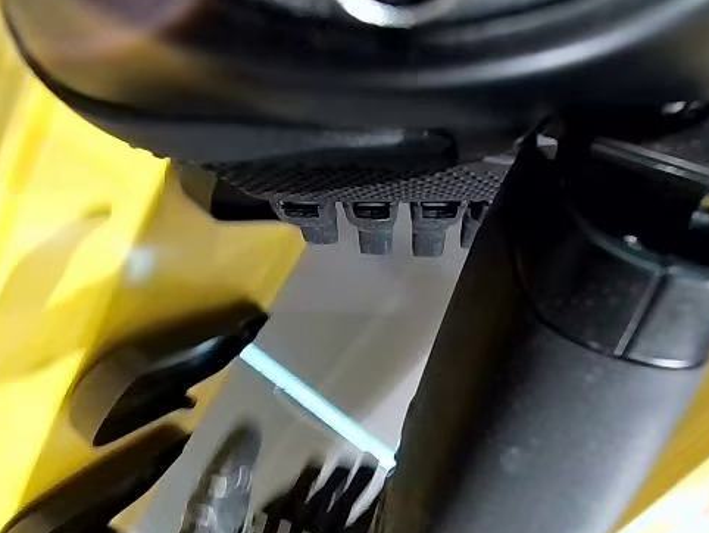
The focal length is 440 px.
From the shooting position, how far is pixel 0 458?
422 millimetres

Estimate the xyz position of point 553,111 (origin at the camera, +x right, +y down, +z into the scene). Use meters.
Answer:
(0.024, -0.018, 0.051)

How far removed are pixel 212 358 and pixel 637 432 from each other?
1.862ft

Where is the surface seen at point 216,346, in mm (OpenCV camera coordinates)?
(-161, 98, 557)

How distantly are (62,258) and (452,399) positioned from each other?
335 millimetres

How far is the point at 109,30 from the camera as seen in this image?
0.179 ft

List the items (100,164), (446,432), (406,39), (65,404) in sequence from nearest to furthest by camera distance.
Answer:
(406,39), (446,432), (100,164), (65,404)

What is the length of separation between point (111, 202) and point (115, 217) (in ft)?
0.048

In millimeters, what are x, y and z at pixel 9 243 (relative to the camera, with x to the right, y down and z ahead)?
(-195, -12, 286)

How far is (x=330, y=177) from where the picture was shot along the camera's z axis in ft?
0.286

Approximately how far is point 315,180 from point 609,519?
7.7cm

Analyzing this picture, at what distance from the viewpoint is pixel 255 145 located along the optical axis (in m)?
0.063

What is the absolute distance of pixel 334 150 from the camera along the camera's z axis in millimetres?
63

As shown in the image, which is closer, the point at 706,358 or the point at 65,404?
the point at 706,358

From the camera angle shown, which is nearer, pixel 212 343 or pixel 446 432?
pixel 446 432

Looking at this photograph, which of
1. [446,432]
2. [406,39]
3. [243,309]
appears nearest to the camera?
[406,39]

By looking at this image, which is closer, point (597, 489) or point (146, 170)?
point (597, 489)

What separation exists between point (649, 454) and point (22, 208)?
0.319 m

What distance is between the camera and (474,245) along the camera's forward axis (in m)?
0.064

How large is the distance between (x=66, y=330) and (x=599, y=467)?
16.24 inches

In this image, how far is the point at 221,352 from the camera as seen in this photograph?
1.901 feet

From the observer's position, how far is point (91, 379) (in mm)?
432

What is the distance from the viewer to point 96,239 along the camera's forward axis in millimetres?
342
